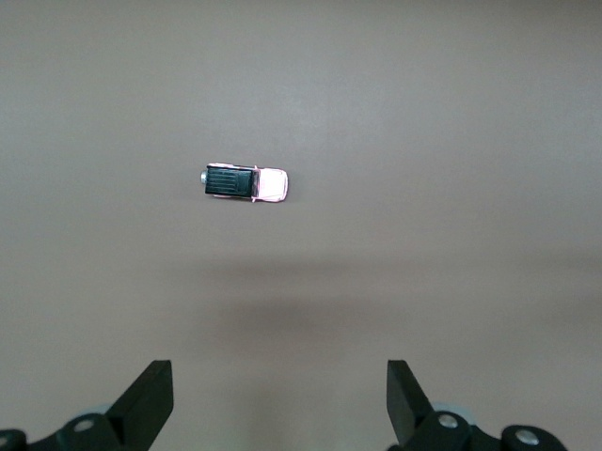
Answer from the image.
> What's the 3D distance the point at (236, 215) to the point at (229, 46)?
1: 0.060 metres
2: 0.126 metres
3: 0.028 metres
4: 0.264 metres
4
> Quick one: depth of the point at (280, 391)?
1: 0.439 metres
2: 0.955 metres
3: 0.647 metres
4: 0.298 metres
3
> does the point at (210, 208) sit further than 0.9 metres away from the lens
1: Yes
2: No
2
